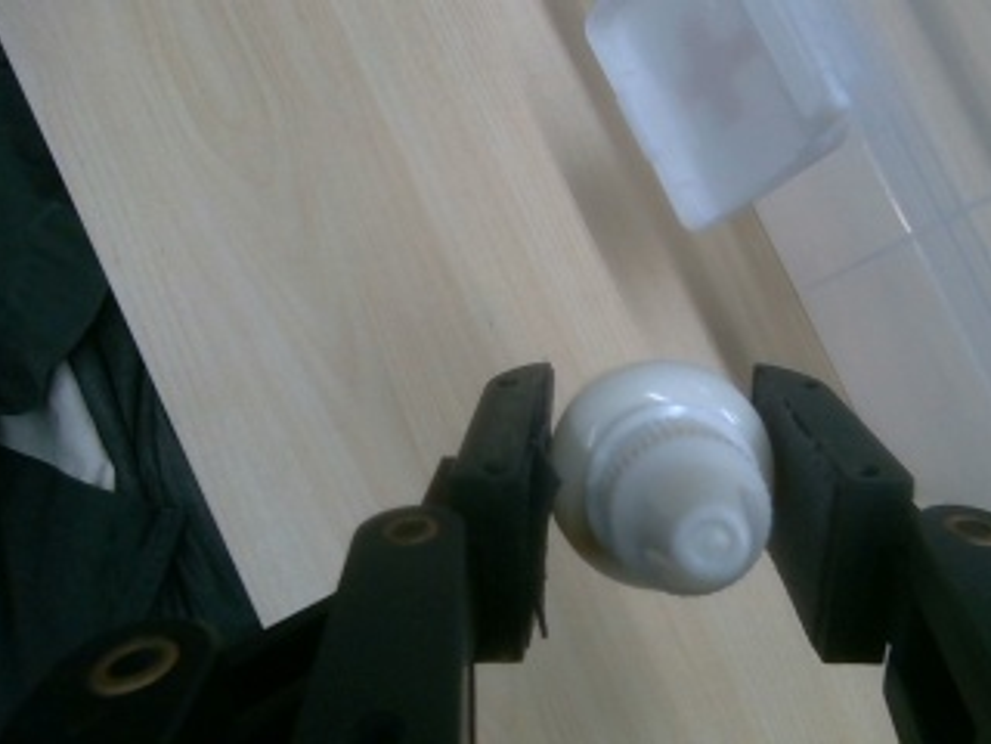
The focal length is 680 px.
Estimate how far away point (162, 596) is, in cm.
32.4
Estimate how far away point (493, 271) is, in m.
0.235
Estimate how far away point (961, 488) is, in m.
0.237
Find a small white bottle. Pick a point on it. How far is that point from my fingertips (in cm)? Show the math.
Where the fingertips would meet: at (640, 411), depth ~ 11.2 cm
Small white bottle: at (658, 441), depth ~ 7.9 cm
Forward = object depth - fingertip depth = 7.9 - 11.2 = -3.3 cm
Right of the fingertips ~ -0.1 cm
Down from the fingertips ~ 0.2 cm
Straight-line distance = sqrt(forward**2 + right**2 + down**2) = sqrt((-3.3)**2 + (-0.1)**2 + 0.2**2) = 3.3 cm
